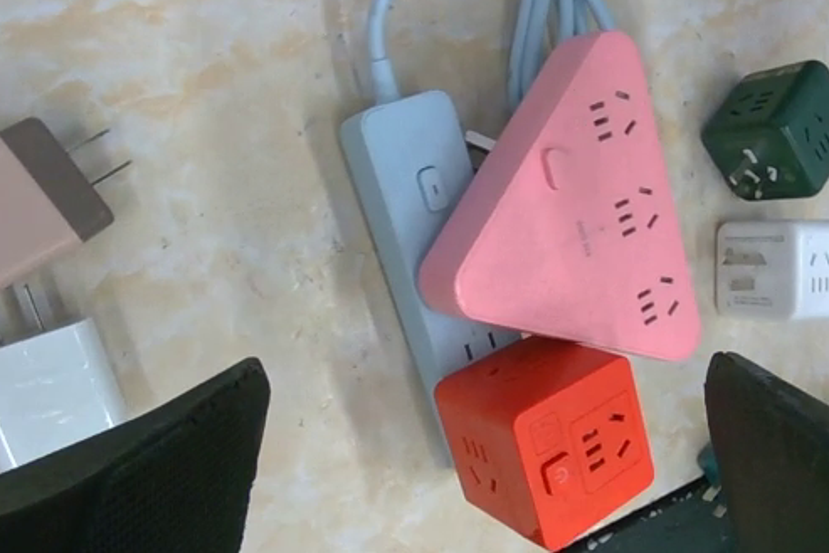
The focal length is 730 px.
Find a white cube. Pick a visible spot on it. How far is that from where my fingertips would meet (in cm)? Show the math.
Where the fingertips would meet: pixel (491, 372), depth ≈ 14.9 cm
White cube: pixel (784, 259), depth ≈ 39.7 cm
Ahead = object depth - fingertip depth = 39.7 - 14.9 = 24.8 cm
Right of the fingertips ≈ 16.0 cm
Down from the fingertips ≈ -2.9 cm
Total distance = √(ahead² + right² + down²) = √(24.8² + 16.0² + (-2.9)²) = 29.7 cm
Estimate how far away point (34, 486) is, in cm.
8.1
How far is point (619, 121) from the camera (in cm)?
30.2
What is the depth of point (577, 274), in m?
0.297
